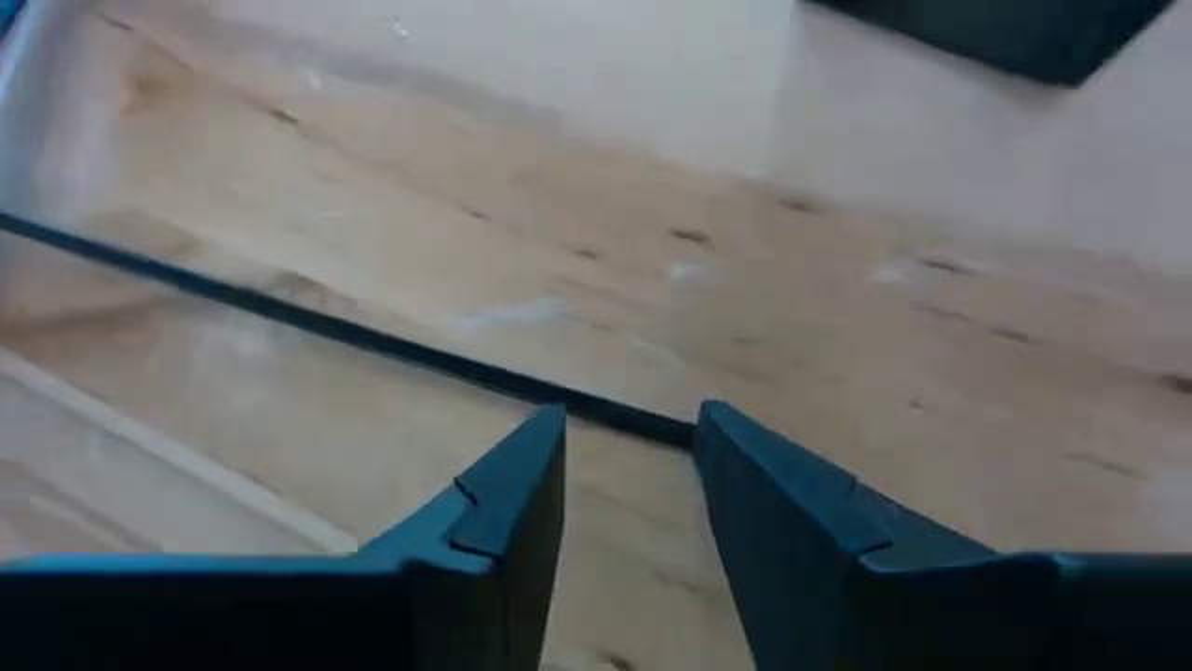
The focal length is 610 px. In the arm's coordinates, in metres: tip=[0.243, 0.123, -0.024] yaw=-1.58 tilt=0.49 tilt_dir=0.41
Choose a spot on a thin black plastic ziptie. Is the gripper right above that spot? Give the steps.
Thin black plastic ziptie: pixel (609, 412)
Going straight down, the gripper lands at: (660, 437)
Error right in the image ≈ -0.010 m
Error up in the image ≈ 0.004 m
Image right, in the arm's axes = (cos(yaw), sin(yaw)) = (cos(-1.58), sin(-1.58)) = (-0.009, -1.000)
Image up, in the arm's axes = (-sin(yaw), cos(yaw)) = (1.000, -0.009)
Move = error right * image right + error up * image up = -0.010 * (-0.009, -1.000) + 0.004 * (1.000, -0.009) = (0.004, 0.010) m
Target = tip + move = (0.243, 0.123) + (0.004, 0.010) = (0.247, 0.133) m
Distance to move = sqrt(0.004^2 + 0.010^2) = 0.011 m
Lined up (within 0.02 m)? 0.011 < 0.02, so yes
